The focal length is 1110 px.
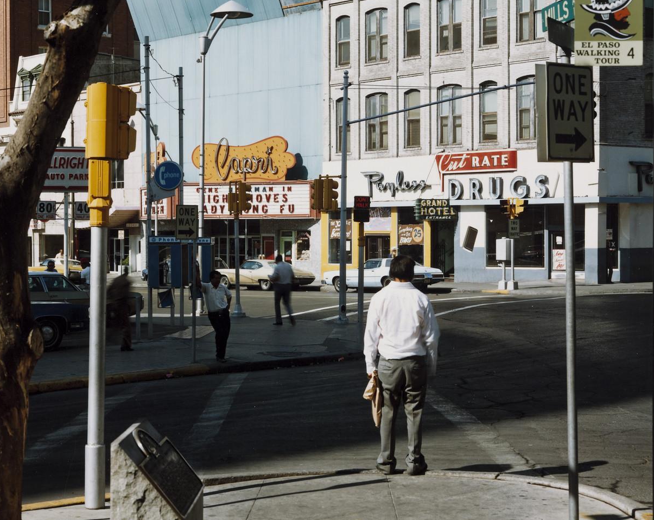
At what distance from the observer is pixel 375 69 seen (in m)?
50.7

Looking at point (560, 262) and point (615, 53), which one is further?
point (560, 262)

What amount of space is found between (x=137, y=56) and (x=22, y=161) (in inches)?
2669

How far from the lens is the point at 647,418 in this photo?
13067 millimetres

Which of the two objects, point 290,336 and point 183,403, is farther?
point 290,336

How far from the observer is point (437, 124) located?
48.7m

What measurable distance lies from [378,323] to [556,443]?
2.99 metres

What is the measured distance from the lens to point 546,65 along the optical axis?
7.15 m

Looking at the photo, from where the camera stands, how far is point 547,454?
1084cm

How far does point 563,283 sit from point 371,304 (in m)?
35.0

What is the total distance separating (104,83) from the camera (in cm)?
775

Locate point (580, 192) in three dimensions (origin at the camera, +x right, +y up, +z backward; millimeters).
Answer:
(9887, 2650, -43967)

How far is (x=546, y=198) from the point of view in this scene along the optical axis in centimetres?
4471

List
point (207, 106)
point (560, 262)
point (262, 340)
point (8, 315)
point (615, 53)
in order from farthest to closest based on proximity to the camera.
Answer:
point (207, 106) → point (560, 262) → point (262, 340) → point (615, 53) → point (8, 315)

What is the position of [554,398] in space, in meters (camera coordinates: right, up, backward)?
(2.97, -1.81, -14.70)

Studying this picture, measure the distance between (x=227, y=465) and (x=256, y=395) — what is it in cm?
522

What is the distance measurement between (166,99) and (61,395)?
46438mm

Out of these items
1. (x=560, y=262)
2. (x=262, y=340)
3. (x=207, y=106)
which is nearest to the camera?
(x=262, y=340)

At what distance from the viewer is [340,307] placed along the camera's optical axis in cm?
2814

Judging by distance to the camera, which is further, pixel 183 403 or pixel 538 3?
pixel 538 3

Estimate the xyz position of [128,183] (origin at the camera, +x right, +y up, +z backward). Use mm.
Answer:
(-11261, 4322, -62190)

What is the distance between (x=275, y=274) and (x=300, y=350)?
19.6ft

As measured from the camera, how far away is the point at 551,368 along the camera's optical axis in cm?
1790
